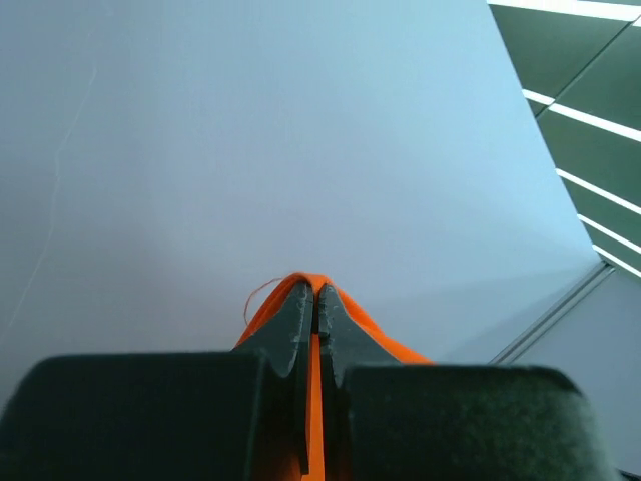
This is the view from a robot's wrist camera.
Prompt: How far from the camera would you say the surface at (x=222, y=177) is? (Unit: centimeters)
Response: The camera is 43.5 centimeters from the surface at (x=222, y=177).

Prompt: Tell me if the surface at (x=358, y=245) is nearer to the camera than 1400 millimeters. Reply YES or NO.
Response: YES

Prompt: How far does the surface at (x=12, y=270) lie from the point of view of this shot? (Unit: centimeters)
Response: It's roughly 40.5 centimeters from the lens.

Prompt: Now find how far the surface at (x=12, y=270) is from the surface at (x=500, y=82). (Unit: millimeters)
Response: Just about 615 millimeters.

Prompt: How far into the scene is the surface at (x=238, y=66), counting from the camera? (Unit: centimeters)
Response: Close to 37.8 centimeters.

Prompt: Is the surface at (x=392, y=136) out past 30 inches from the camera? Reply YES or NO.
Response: NO

